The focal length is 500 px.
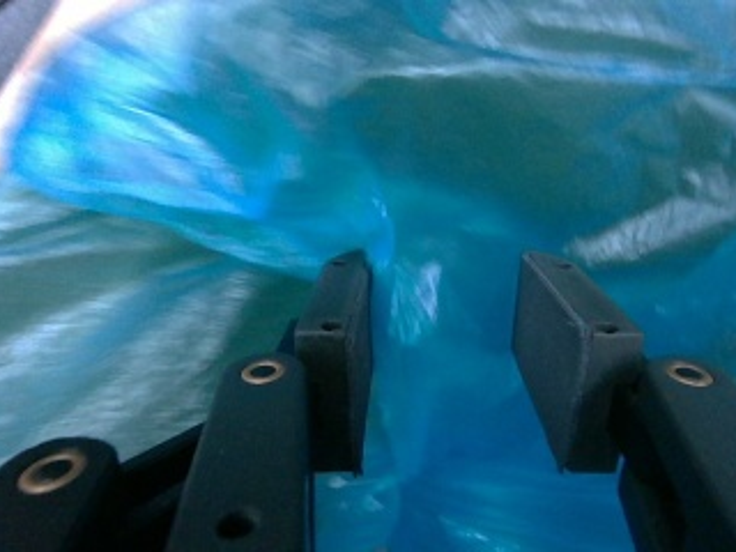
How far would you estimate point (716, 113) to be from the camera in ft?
0.573

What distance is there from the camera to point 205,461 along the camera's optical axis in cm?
5.6

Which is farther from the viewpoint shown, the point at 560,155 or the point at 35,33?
the point at 35,33

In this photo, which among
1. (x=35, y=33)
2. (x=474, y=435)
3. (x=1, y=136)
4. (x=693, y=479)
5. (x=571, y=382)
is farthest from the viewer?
(x=35, y=33)

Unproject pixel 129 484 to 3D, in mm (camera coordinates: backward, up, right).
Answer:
(-64, -26, -30)

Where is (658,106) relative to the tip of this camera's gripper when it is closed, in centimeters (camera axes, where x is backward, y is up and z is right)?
(-6.4, 7.0, 9.1)

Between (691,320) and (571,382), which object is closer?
(571,382)

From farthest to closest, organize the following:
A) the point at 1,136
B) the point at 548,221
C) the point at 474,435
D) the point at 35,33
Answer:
1. the point at 35,33
2. the point at 1,136
3. the point at 548,221
4. the point at 474,435

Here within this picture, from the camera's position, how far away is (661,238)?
165 millimetres

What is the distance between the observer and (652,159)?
173 mm

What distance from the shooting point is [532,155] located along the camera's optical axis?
0.176 metres

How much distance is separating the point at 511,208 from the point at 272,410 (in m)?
0.133

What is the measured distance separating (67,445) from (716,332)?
0.176m

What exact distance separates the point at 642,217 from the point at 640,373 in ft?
0.383

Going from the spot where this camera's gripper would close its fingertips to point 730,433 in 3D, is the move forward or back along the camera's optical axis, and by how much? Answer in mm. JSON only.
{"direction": "back", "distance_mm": 57}

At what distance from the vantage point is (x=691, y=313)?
0.158m

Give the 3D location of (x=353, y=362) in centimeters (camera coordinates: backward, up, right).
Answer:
(-8.1, -1.4, -0.2)

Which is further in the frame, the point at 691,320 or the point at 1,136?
the point at 1,136

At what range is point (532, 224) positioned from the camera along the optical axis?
17.2 cm

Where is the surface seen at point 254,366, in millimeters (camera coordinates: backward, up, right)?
(-75, -13, -17)

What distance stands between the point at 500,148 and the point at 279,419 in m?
0.144

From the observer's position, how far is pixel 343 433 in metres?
0.079

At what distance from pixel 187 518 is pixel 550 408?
0.200ft

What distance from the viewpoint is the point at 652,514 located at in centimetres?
6.1

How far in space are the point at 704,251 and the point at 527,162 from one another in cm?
6.7

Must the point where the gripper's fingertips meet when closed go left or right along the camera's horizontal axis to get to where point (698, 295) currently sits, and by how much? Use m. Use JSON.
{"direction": "right", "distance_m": 0.093}

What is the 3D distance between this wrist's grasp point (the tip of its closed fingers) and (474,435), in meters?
0.055
